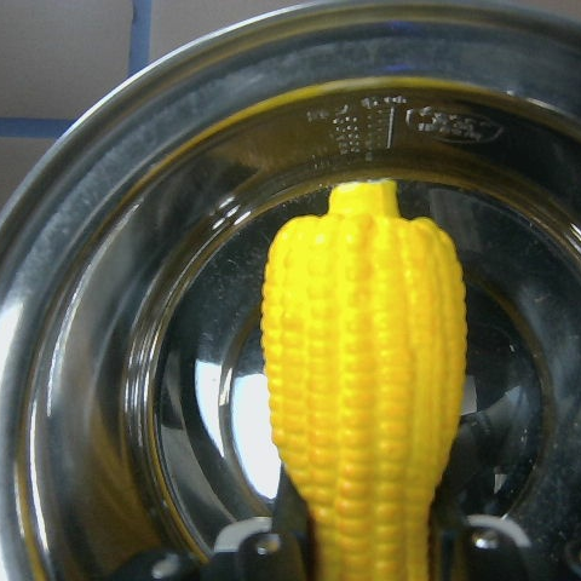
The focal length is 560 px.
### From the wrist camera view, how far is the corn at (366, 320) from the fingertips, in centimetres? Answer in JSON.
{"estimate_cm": 5.8}

